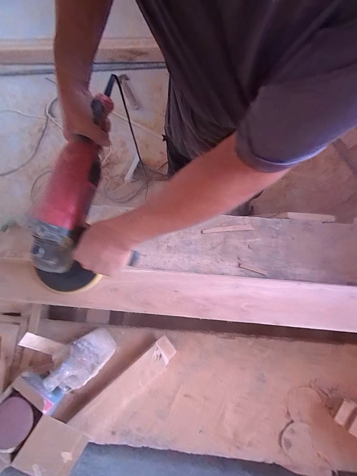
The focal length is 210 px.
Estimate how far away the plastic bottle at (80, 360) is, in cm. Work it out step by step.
Edges: (46, 389), (111, 335)
Physical span ≈ 20.5 cm
Span in pixels = √((111 - 46)² + (389 - 335)²) = 85 px
Depth = focal length × physical span / span in pixels = 210 × 20.5 / 85 = 50.6 cm
